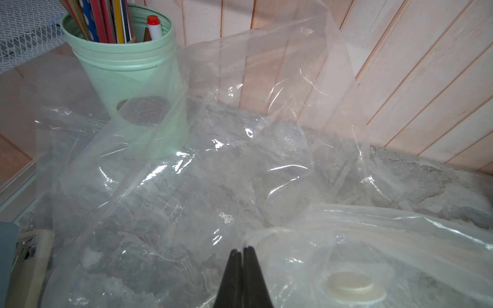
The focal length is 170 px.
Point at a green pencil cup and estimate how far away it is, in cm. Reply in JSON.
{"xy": [119, 66], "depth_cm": 17.0}
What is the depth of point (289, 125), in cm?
35.7
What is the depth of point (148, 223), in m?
0.217
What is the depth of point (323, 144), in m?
0.336
